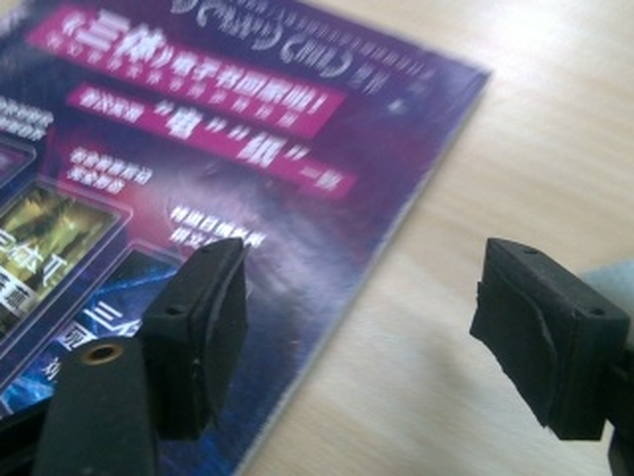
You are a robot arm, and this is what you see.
Out of point (66, 98) and point (341, 342), which one is the farther away?
=> point (66, 98)
How far from the camera would you say point (478, 187) is? In cm, please. A rough figure will do. Leave out the unit.
=> 14
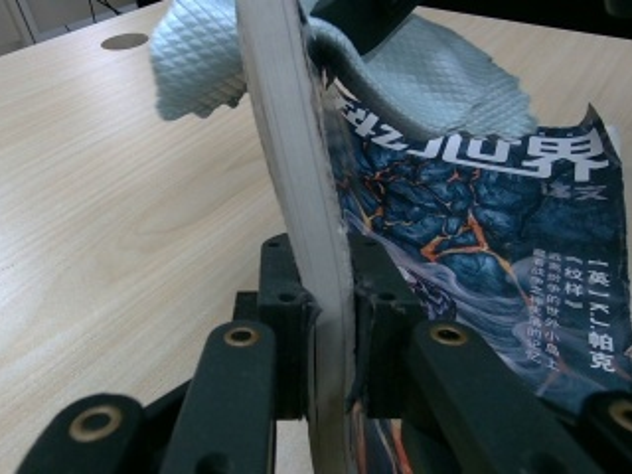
Out of point (137, 265) and point (99, 172), which one is the farther away?
=> point (99, 172)
How far from the camera would you say point (536, 453) is? In cm, please. A rough figure will do. Leave out the unit.
=> 5
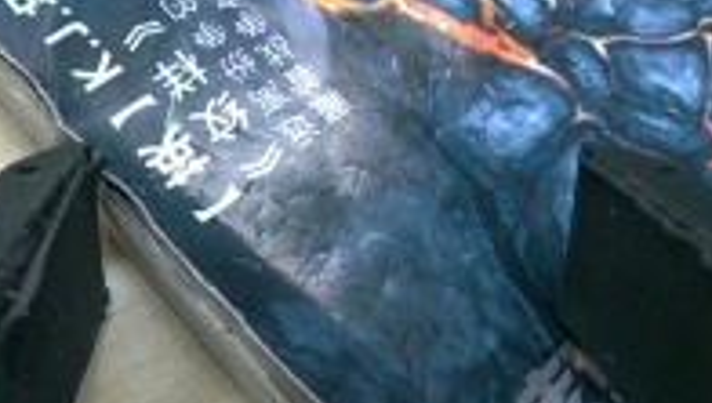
Out of point (575, 125) and point (52, 350), which one is the farther away?
=> point (575, 125)
How far from the camera would you say point (296, 393) is? In cm, please. A rough figure will do. Leave out the unit.
=> 9
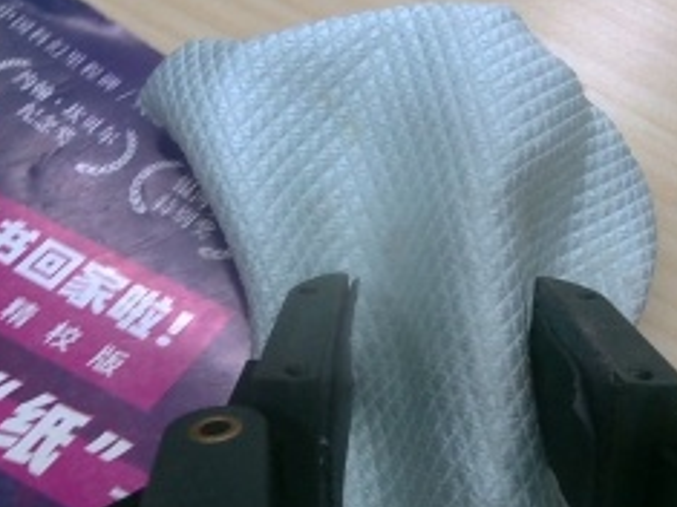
Out of point (61, 358) and point (655, 416), which one is the farther away?
=> point (61, 358)
How far from the camera would you say point (18, 398) is? In cm, please. A rough figure will do. Leave out the unit.
=> 11
